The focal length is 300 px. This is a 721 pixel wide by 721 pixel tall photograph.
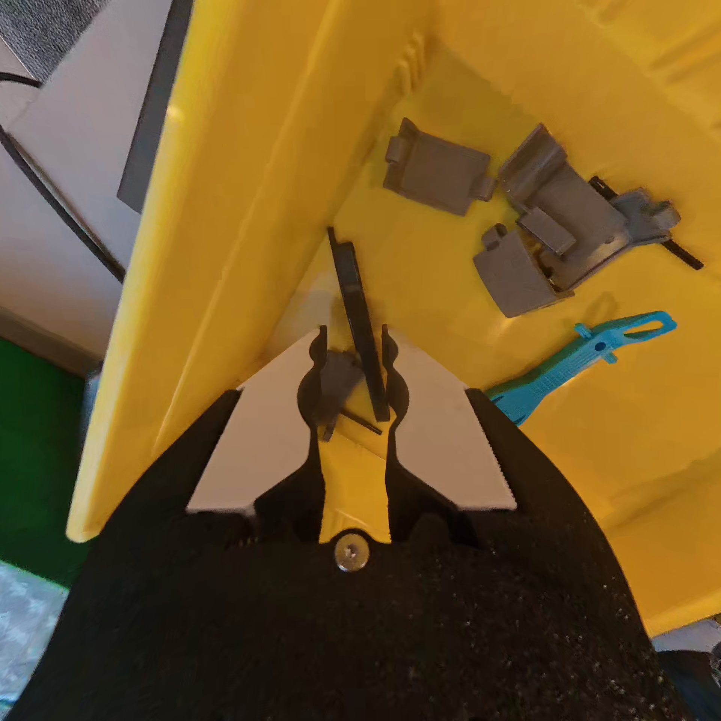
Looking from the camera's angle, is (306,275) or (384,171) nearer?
(384,171)

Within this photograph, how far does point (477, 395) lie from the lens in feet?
0.31

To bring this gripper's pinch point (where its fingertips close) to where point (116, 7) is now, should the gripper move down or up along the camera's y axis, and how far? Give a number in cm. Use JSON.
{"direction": "up", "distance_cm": 12.8}

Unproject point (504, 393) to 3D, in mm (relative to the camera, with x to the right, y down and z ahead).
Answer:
(77, 18, 161)

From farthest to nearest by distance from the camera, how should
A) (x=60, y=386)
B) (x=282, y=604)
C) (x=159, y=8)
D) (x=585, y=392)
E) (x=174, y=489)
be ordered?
(x=60, y=386) > (x=585, y=392) > (x=159, y=8) > (x=174, y=489) > (x=282, y=604)

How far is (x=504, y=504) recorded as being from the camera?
6.4 cm

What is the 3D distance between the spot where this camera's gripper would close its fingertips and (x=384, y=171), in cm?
7.2

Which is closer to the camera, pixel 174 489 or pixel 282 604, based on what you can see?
pixel 282 604

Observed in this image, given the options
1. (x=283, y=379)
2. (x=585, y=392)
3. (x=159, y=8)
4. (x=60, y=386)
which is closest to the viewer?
(x=283, y=379)

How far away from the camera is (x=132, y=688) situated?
3.8cm

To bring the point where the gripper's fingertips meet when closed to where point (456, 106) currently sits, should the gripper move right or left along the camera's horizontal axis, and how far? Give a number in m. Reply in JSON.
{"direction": "right", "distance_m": 0.038}

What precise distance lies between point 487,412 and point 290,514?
5.9cm

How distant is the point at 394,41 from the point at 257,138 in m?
0.06

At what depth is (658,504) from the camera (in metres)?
0.19

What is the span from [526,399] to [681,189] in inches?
3.94

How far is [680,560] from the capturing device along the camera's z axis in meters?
0.17

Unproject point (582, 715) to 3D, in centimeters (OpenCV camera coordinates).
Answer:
(2.7, 4.3, 3.7)

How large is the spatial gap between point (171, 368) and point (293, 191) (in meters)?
0.06

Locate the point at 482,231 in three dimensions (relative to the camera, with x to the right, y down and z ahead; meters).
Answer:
(0.056, -0.059, 0.139)

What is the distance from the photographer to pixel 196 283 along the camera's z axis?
0.244ft

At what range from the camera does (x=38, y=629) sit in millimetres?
114

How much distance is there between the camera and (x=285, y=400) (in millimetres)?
91

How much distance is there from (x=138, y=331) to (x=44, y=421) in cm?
16.9

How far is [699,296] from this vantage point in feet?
0.46

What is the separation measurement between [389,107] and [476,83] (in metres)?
0.03

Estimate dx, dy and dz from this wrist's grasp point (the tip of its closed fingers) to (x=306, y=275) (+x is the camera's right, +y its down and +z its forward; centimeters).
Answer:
(-2.8, -3.0, 0.5)

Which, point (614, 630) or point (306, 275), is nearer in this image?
point (614, 630)
